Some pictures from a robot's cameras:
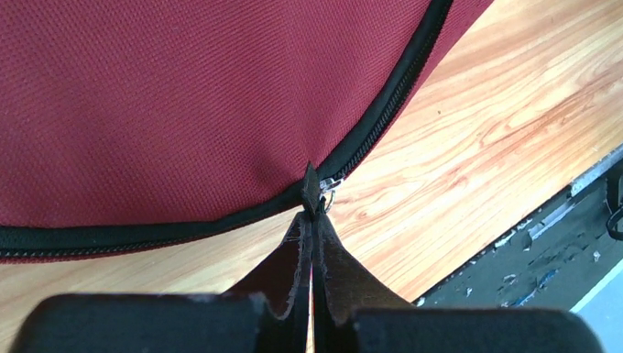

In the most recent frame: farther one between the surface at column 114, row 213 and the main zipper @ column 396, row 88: main zipper @ column 396, row 88
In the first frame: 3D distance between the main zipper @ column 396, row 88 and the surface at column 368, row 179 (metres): 0.05
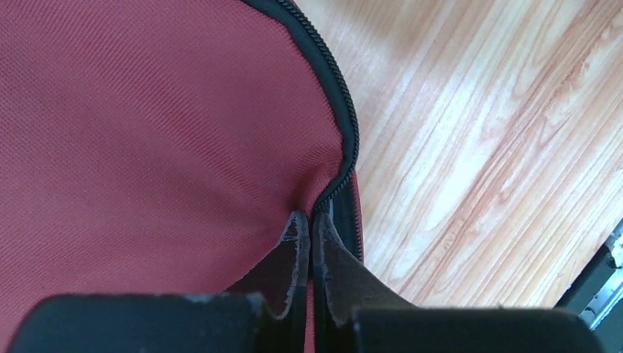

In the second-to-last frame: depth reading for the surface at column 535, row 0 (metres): 0.23
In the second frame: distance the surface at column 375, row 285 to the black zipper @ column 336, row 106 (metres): 0.09
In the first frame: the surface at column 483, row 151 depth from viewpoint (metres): 0.24
